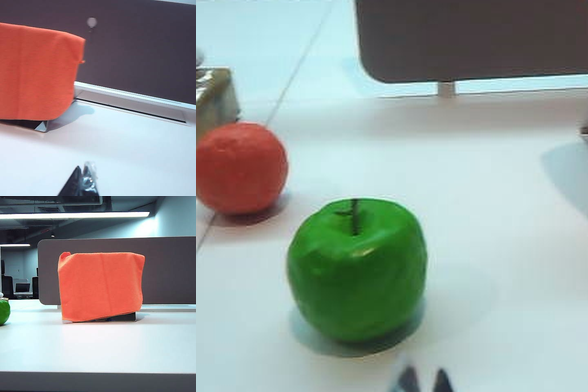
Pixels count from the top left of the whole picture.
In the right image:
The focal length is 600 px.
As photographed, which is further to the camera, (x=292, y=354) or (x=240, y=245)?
(x=240, y=245)

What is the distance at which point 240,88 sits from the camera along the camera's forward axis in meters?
0.800

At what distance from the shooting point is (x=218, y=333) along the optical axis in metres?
0.388

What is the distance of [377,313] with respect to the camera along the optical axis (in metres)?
0.339

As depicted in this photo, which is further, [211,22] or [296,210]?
[211,22]

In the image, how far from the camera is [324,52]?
0.929 m

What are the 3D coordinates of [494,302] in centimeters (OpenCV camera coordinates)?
(6.5, 6.8, 38.5)

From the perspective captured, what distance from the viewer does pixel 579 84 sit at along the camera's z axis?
2.429ft

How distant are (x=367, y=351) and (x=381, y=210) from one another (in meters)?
0.081

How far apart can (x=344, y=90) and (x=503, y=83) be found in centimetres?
20.4

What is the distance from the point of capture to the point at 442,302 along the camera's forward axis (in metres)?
0.390

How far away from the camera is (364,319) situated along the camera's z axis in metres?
0.339

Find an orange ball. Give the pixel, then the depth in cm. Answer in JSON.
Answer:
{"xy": [238, 169], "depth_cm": 46.9}

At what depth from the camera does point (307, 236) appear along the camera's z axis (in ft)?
1.145

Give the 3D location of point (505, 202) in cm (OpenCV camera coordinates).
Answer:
(9.3, 0.6, 49.3)

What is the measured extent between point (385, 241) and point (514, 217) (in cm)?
17.0

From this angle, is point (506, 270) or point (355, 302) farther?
point (506, 270)

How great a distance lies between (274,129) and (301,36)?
0.392m
